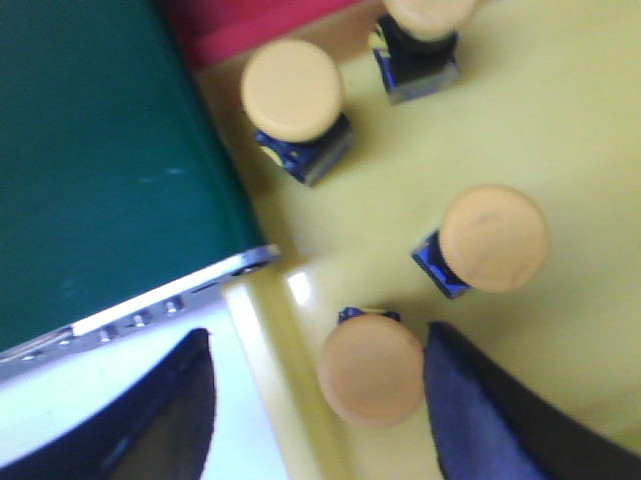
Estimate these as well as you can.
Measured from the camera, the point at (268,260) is 19.5 centimeters away.
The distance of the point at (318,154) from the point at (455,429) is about 14.9 centimeters.
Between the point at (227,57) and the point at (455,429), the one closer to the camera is the point at (455,429).
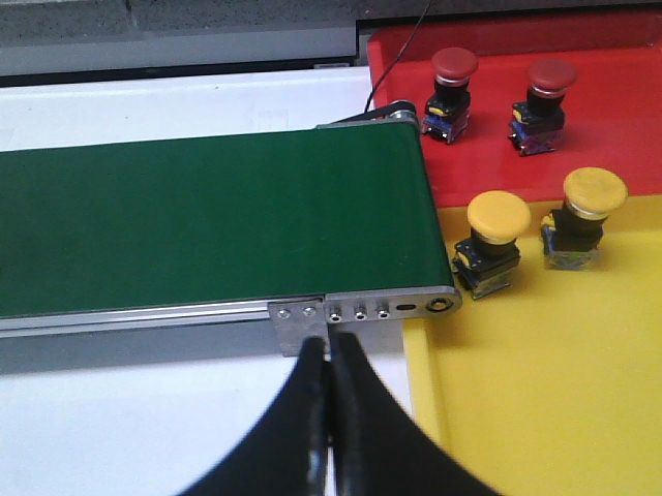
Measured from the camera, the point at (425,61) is 55.1 centimeters away.
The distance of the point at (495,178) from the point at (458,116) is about 6.3 centimeters.
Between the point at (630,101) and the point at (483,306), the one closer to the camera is the point at (483,306).
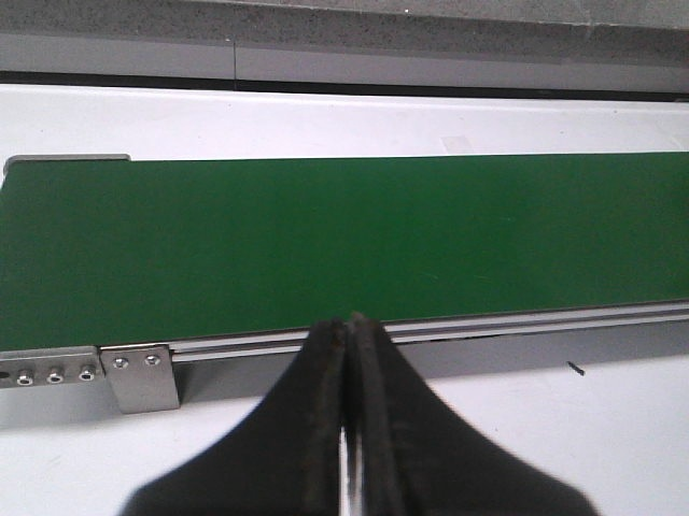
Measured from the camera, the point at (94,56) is 53.3 centimeters away.
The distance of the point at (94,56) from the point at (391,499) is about 57.5 centimeters.
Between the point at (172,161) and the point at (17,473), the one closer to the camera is the point at (17,473).
